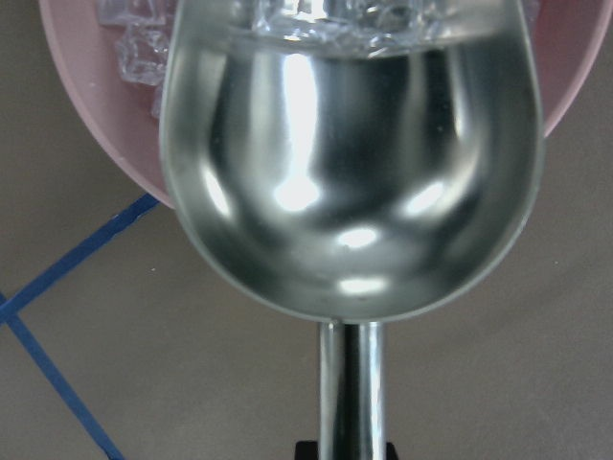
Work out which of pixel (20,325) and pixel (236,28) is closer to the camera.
pixel (236,28)
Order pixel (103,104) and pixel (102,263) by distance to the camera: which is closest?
pixel (103,104)
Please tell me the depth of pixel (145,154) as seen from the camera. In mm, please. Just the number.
180
